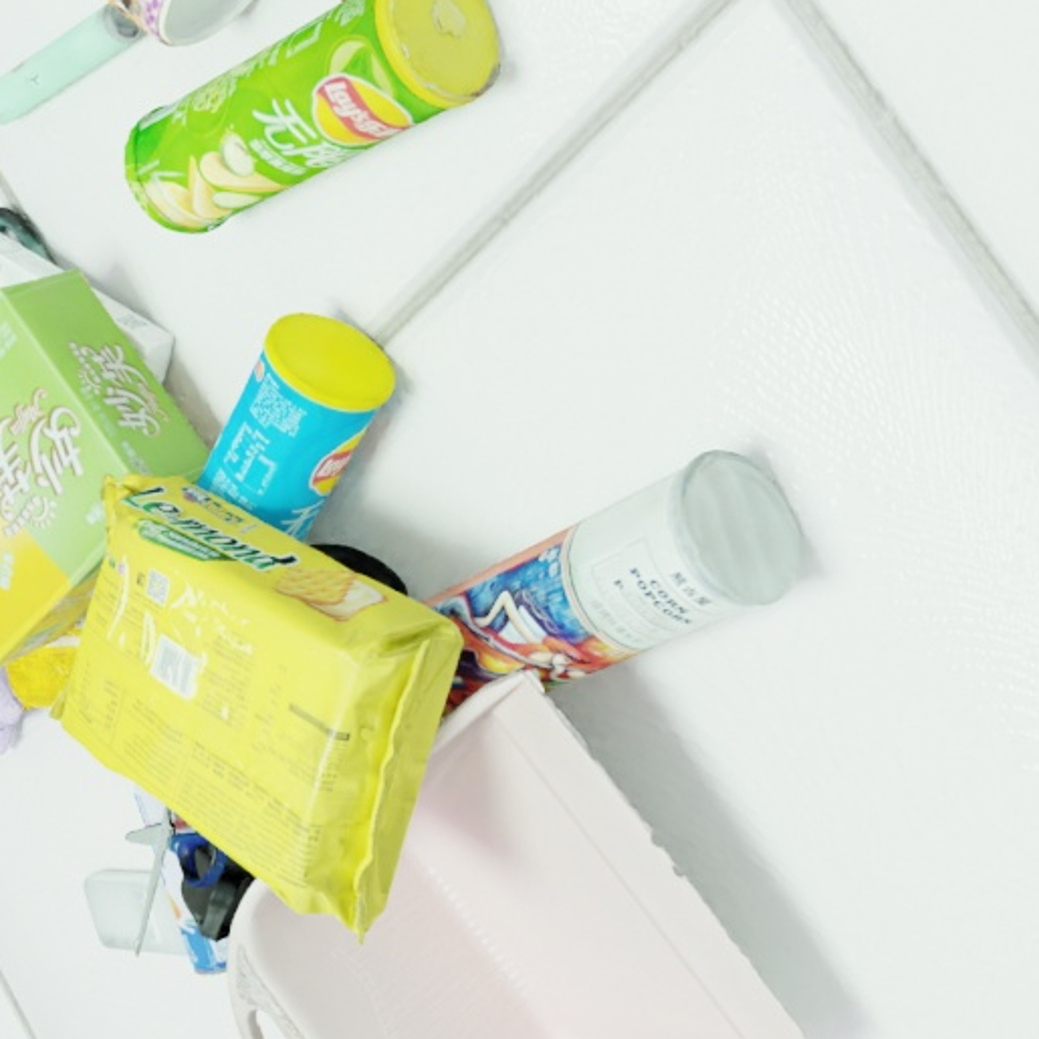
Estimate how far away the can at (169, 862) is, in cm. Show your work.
Edge pixels: (136, 792), (217, 974)
True size across the line of sight ~ 12.6 cm
Size in the image = sqrt((217 - 136)**2 + (974 - 792)**2) = 199 px
Focal length ~ 1850 px
Distance from the camera = focal length * true size / size in the image = 1850 * 12.6 / 199 = 117.1 cm
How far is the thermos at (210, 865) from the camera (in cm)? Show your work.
Edge pixels: (378, 559), (187, 926)
True size across the line of sight ~ 23.2 cm
Size in the image = sqrt((378 - 187)**2 + (926 - 559)**2) = 414 px
Distance from the camera = focal length * true size / size in the image = 1850 * 23.2 / 414 = 103.7 cm
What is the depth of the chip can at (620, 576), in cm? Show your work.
Edge pixels: (450, 694), (807, 552)
True size across the line of sight ~ 18.1 cm
Size in the image = sqrt((807 - 450)**2 + (694 - 552)**2) = 384 px
Distance from the camera = focal length * true size / size in the image = 1850 * 18.1 / 384 = 87.2 cm
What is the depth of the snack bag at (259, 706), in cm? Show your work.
Edge pixels: (84, 613), (420, 789)
True size across the line of sight ~ 19.1 cm
Size in the image = sqrt((420 - 84)**2 + (789 - 613)**2) = 379 px
Distance from the camera = focal length * true size / size in the image = 1850 * 19.1 / 379 = 93.2 cm
